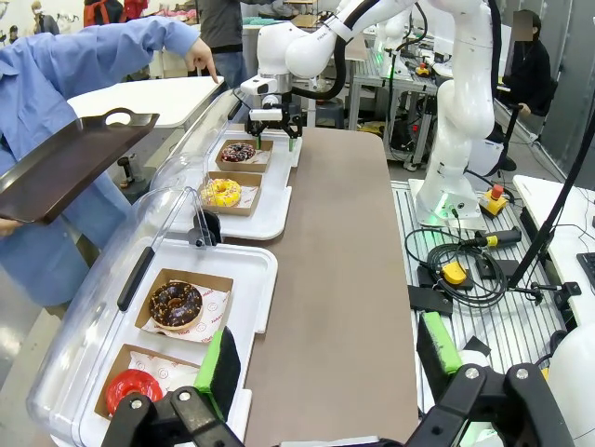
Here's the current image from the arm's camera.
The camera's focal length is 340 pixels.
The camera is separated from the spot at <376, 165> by 927 millimeters.
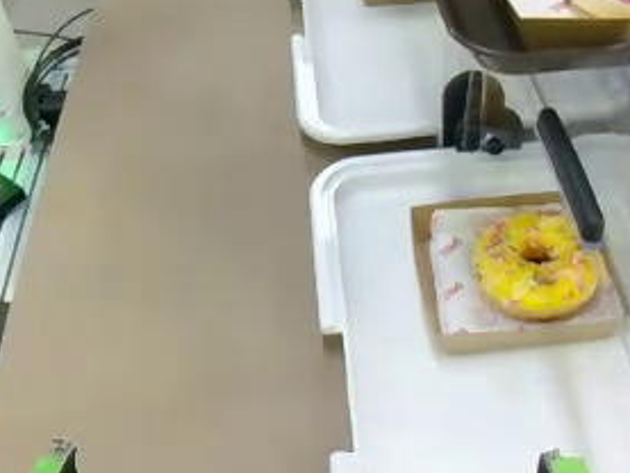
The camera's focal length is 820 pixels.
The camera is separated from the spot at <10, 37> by 1045 millimeters.
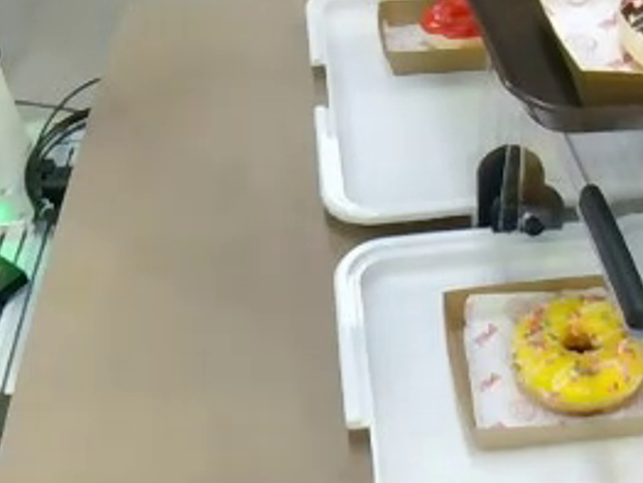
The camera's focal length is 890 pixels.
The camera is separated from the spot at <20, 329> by 919 millimeters.
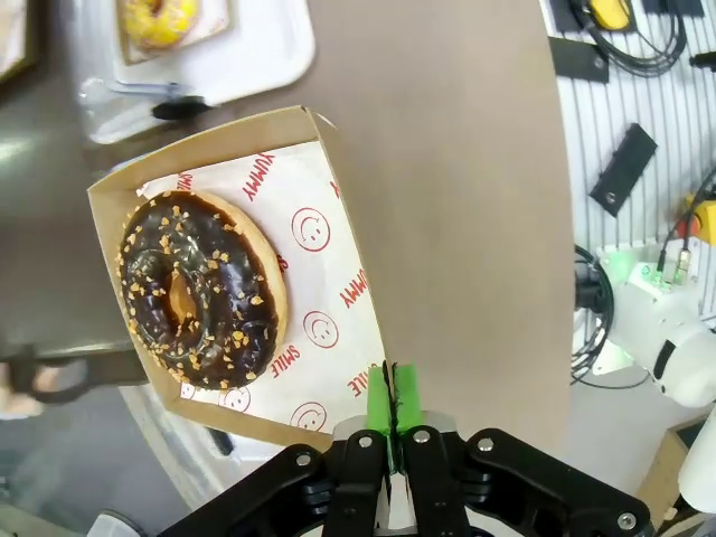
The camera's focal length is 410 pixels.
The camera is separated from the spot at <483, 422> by 535 millimeters.
